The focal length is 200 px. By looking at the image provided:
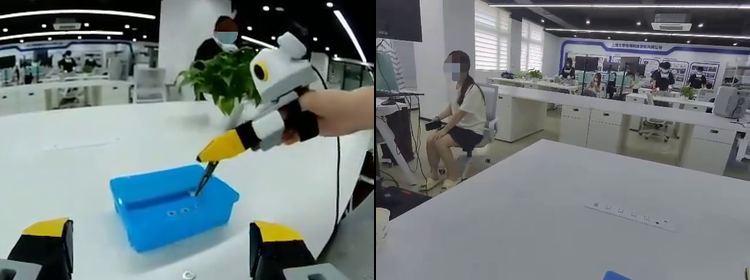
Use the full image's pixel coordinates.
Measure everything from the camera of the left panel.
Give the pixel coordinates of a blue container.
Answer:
(174,206)

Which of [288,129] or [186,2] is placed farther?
[186,2]

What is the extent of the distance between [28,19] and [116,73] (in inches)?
130.58

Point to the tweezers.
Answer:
(204, 180)

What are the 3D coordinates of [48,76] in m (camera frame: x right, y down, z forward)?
(-3.432, -1.560, 4.033)

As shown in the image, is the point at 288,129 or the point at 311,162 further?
the point at 311,162

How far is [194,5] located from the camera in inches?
112.60

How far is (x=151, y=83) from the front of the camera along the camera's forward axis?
9.633ft

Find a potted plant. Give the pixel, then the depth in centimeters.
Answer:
(221, 78), 72.9 centimeters

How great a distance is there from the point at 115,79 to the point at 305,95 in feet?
11.168

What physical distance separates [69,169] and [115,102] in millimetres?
2491

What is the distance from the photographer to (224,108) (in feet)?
2.542

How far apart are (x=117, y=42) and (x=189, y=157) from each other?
16.218 feet

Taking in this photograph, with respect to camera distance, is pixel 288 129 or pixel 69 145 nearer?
pixel 288 129

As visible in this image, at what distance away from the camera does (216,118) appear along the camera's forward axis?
0.964 metres

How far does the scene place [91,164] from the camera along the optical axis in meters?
0.438

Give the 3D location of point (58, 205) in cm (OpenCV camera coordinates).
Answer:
(-21.5, 11.7, 28.4)

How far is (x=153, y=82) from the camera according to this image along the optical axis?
2951 mm

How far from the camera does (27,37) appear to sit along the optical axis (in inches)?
139.21

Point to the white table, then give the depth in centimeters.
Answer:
[37, 182], 32.7 centimeters

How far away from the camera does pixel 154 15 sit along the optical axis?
4.449m
